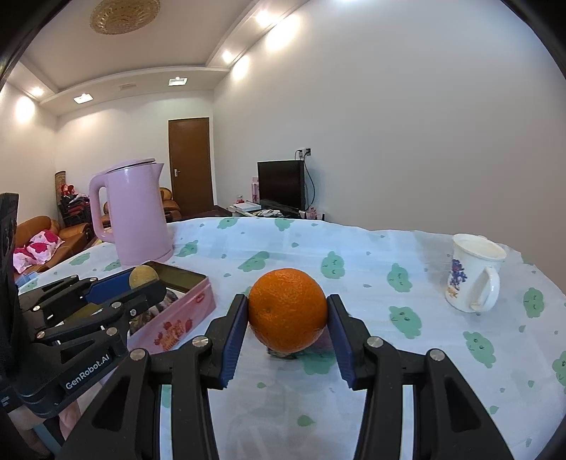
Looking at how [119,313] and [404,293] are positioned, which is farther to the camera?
[404,293]

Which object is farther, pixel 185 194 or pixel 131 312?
pixel 185 194

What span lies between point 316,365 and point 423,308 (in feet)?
0.597

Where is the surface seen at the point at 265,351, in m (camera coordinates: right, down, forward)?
(-0.022, 0.115, 0.212)

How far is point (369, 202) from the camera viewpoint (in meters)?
1.424

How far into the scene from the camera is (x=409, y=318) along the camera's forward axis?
238 millimetres

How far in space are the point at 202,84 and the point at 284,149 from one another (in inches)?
116.91

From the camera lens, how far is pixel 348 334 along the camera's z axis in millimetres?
78

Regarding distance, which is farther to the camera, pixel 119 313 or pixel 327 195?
pixel 327 195

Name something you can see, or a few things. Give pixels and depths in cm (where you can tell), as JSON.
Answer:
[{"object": "tin", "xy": [184, 318], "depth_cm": 22.6}, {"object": "large orange", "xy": [287, 310], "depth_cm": 10.2}, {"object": "white mug", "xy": [474, 272]}]

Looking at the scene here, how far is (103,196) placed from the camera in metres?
2.907

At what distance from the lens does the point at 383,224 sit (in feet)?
4.484

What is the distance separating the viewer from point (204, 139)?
389.7 centimetres

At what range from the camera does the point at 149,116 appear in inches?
122.01

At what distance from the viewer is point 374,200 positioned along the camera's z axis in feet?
4.554

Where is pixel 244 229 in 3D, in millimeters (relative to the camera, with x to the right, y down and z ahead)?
(-89, -31, 466)

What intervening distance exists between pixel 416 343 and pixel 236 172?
11.013 ft

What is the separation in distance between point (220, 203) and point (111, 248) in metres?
3.838
